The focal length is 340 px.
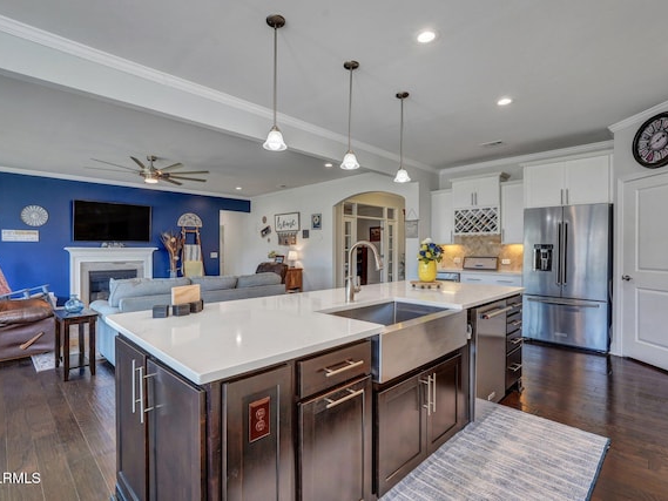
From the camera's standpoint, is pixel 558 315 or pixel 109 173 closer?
pixel 558 315

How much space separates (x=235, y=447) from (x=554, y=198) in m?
4.85

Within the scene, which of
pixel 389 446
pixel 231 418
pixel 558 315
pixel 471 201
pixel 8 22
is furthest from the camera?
pixel 471 201

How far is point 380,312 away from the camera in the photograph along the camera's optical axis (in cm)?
255

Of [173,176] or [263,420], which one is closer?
[263,420]

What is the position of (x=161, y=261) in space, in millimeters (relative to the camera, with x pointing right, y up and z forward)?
(-3965, -240, 7570)

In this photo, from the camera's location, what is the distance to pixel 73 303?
3.43 meters

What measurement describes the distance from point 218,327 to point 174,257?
22.6 feet

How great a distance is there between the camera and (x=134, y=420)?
1.46 meters

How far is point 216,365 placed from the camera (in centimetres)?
103

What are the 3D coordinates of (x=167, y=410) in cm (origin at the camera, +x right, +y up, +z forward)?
(-61, -58, 121)

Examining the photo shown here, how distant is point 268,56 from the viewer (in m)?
2.52

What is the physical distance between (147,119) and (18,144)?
8.18 ft

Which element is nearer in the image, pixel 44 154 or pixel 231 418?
pixel 231 418

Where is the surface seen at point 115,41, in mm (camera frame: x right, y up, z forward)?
(-1518, 1450, 2280)

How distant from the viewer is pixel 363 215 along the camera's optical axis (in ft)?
26.3

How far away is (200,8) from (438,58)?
1720 millimetres

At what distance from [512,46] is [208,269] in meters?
7.67

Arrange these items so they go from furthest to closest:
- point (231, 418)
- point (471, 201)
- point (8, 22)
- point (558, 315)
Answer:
point (471, 201)
point (558, 315)
point (8, 22)
point (231, 418)

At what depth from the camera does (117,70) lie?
8.25 ft

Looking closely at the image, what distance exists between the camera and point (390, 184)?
6.01 meters

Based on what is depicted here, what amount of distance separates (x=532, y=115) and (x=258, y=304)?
358 cm

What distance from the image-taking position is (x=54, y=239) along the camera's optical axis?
20.4 ft
